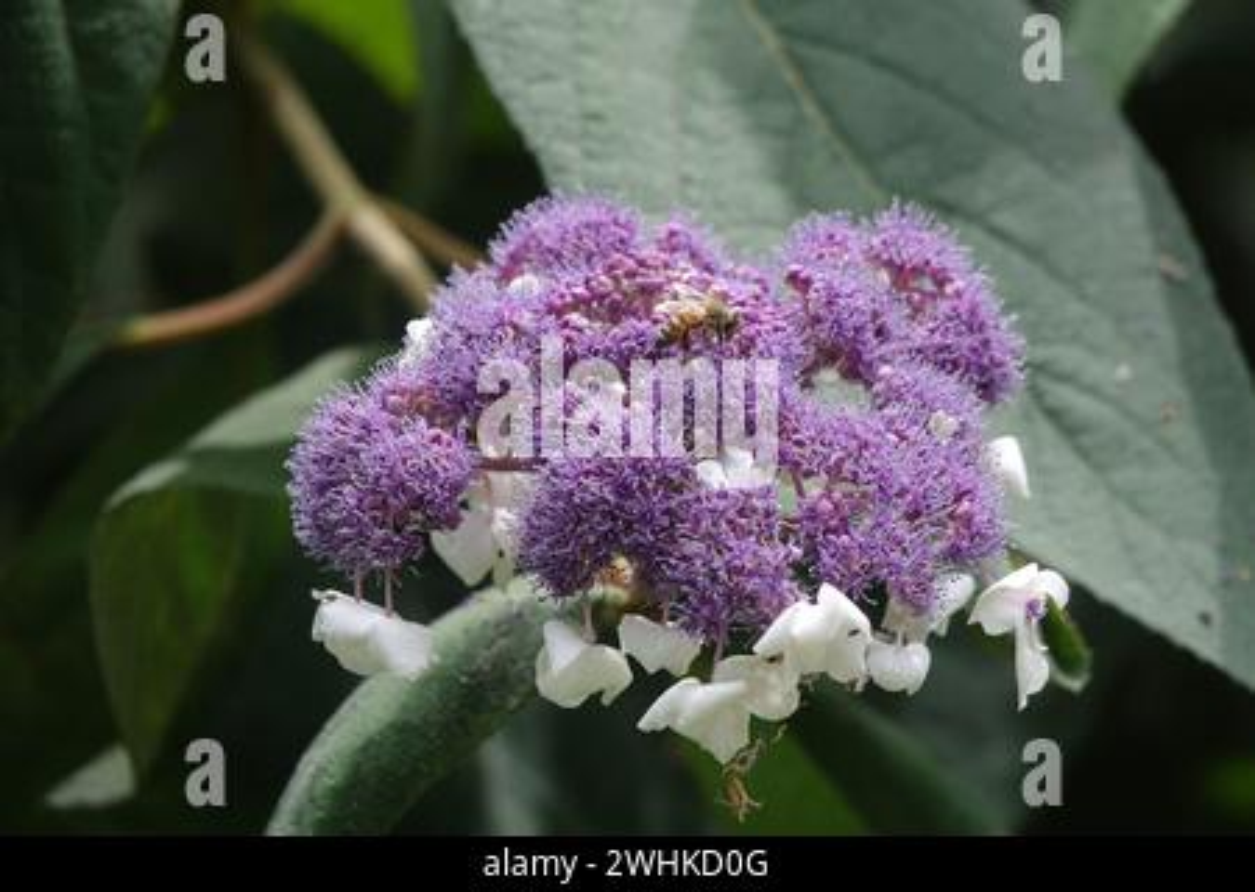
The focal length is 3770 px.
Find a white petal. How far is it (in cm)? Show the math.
Position in the image: (372, 636)
Opposite edges: (316, 614), (430, 662)
Apparent span = sqrt((430 - 316)**2 + (662 - 614)**2) = 124 px
Actual span ~ 1.9 cm
Depth = focal length * actual span / apparent span = 3770 * 1.9 / 124 = 57.8 cm
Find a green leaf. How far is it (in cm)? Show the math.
Position in the image: (191, 553)
Opposite edges: (118, 720), (336, 352)
Apparent span = sqrt((336 - 118)**2 + (720 - 352)**2) = 428 px
Actual span ~ 8.8 cm
Depth = focal length * actual span / apparent span = 3770 * 8.8 / 428 = 77.5 cm
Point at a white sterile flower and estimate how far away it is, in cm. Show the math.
Position in the image: (1022, 620)
Opposite edges: (1022, 567), (1024, 706)
Apparent span = sqrt((1024 - 1022)**2 + (706 - 567)**2) = 139 px
Actual span ~ 2.2 cm
Depth = focal length * actual span / apparent span = 3770 * 2.2 / 139 = 59.7 cm
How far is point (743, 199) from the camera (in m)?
0.711
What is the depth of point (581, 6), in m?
0.740
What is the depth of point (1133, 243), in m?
0.733
